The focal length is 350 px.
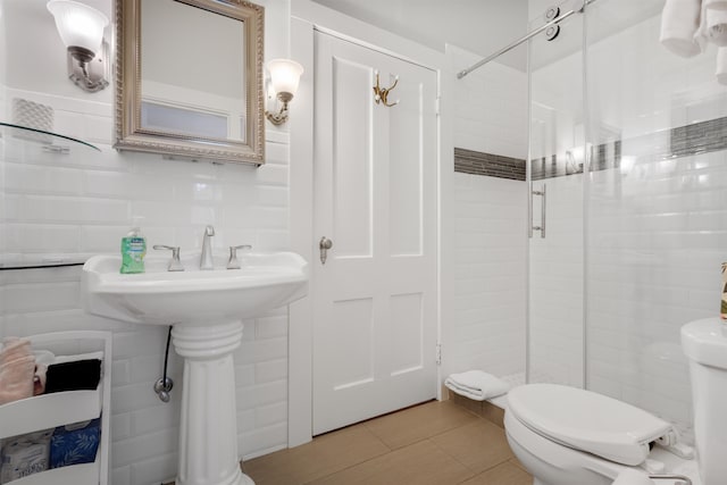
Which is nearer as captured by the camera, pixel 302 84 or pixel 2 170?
pixel 2 170

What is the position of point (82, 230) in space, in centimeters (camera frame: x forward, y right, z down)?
(127, -101, -4)

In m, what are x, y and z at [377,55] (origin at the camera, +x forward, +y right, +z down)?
(1.93, 0.08, -1.02)

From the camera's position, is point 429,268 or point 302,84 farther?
point 429,268

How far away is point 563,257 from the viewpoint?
207cm

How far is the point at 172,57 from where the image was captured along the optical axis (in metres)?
1.40

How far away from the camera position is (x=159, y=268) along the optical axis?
1.35m

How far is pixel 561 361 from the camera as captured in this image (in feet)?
6.79

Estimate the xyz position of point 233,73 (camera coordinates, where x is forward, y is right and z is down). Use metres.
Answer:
(1.51, -0.55, -0.72)

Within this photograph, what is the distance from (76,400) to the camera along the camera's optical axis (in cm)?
101

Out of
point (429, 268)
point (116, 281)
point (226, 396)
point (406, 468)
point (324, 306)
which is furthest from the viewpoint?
point (429, 268)

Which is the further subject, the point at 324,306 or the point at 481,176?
the point at 481,176

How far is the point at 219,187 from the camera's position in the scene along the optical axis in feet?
4.97

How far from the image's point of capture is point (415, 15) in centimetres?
206

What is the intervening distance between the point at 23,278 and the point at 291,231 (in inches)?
37.4

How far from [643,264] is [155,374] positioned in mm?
2254

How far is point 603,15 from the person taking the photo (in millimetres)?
1807

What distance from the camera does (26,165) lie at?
1171 mm

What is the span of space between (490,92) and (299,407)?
2.24 meters

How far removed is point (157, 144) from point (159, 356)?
0.82 metres

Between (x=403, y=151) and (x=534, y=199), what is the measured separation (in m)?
0.89

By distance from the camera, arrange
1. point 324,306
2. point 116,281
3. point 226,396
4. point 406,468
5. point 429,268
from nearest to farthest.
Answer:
point 116,281 → point 226,396 → point 406,468 → point 324,306 → point 429,268

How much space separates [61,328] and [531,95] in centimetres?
258
